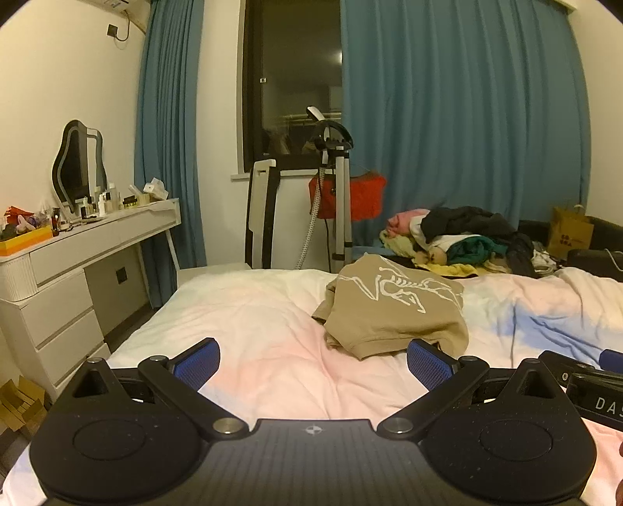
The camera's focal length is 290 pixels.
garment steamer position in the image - column 339, row 194
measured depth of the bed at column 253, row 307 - 54.7 centimetres
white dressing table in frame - Yes
